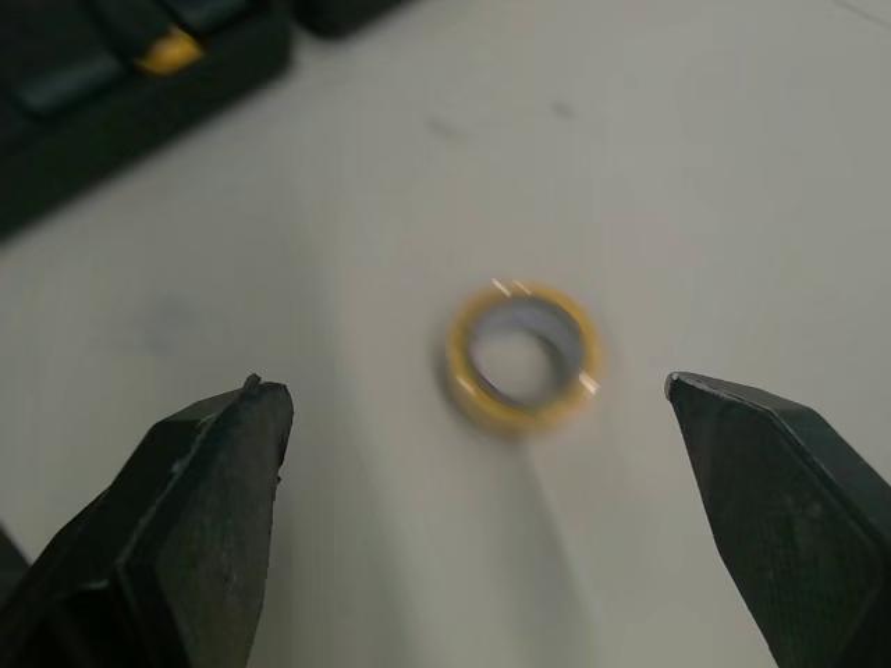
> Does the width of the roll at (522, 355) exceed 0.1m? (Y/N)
N
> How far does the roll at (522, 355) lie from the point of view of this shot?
164mm
